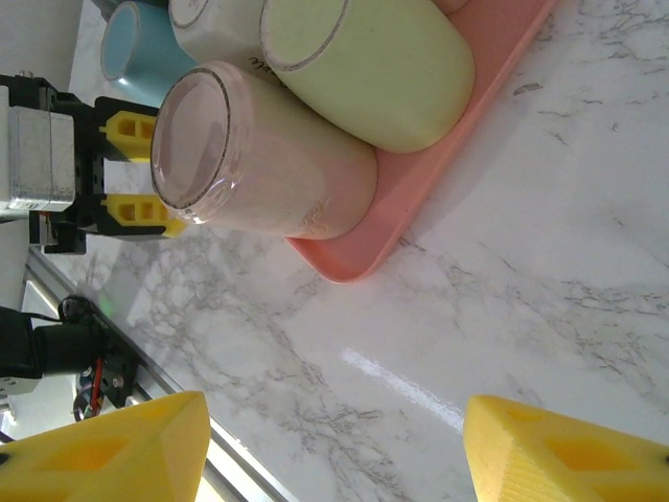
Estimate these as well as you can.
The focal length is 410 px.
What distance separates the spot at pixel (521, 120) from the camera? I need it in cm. ~22.3 cm
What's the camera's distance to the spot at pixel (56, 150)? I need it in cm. ~18.7 cm
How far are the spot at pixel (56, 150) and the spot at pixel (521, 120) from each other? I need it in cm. ~23.3 cm
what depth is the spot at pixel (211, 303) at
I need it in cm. ~38.3 cm
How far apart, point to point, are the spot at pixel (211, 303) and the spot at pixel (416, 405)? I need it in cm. ~21.6 cm
